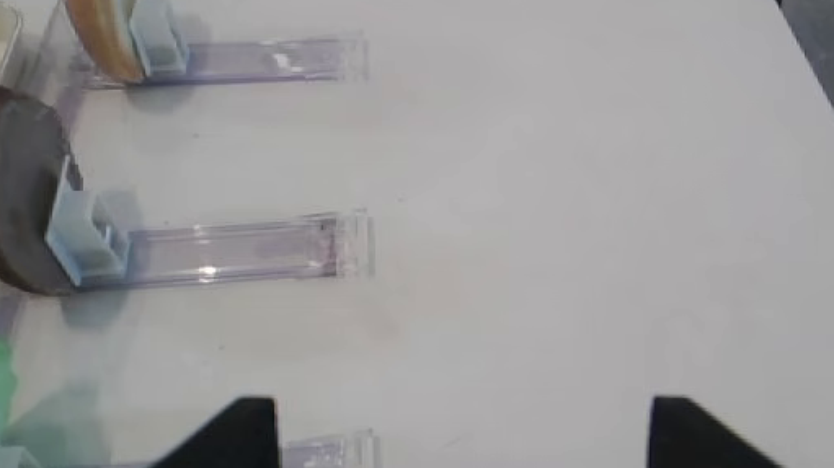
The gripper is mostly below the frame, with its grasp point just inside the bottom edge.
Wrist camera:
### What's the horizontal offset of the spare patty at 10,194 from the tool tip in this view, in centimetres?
left by 18.3 centimetres

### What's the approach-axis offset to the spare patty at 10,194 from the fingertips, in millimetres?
213 millimetres

